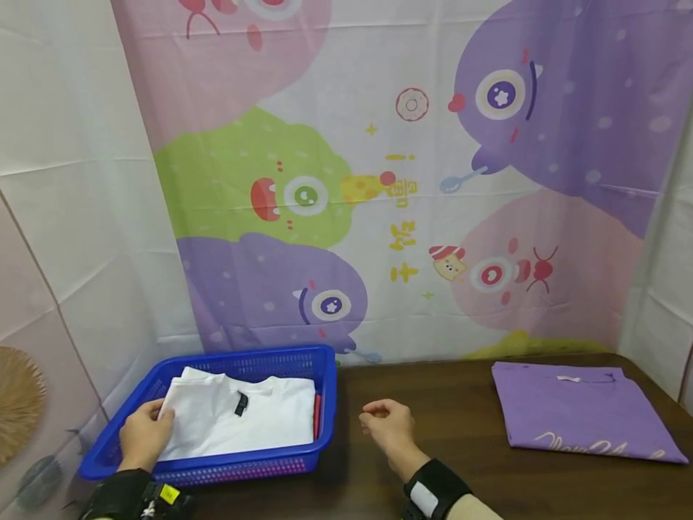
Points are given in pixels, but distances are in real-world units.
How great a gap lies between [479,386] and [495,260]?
11.57 inches

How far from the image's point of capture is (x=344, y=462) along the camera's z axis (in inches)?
23.97

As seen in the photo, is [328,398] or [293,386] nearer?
[328,398]

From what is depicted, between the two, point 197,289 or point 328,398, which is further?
point 197,289

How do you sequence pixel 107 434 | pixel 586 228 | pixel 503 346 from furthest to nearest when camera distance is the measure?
1. pixel 503 346
2. pixel 586 228
3. pixel 107 434

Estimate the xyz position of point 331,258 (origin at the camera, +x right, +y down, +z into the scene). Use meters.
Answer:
(-0.028, -0.004, 0.734)

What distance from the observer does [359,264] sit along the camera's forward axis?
74.0 centimetres

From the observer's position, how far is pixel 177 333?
2.539 feet

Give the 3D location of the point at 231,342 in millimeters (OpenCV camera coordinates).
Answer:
(-251, 201, 824)

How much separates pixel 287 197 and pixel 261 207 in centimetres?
5.2

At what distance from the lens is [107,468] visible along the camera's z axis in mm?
553

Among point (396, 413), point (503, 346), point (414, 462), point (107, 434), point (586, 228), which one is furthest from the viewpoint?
point (503, 346)

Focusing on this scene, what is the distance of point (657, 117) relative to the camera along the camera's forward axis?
21.68 inches

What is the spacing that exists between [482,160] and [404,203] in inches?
6.49

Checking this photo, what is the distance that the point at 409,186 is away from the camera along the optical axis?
68.0cm

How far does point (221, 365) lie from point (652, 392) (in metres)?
0.850

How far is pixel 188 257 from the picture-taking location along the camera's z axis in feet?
2.512

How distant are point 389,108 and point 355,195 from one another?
0.574 feet

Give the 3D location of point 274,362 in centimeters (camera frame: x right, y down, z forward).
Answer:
(-14.9, 23.7, 77.2)

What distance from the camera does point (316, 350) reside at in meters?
0.750

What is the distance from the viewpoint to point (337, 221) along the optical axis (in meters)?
0.699

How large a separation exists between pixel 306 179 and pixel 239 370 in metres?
0.458

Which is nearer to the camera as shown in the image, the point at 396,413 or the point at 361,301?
the point at 396,413
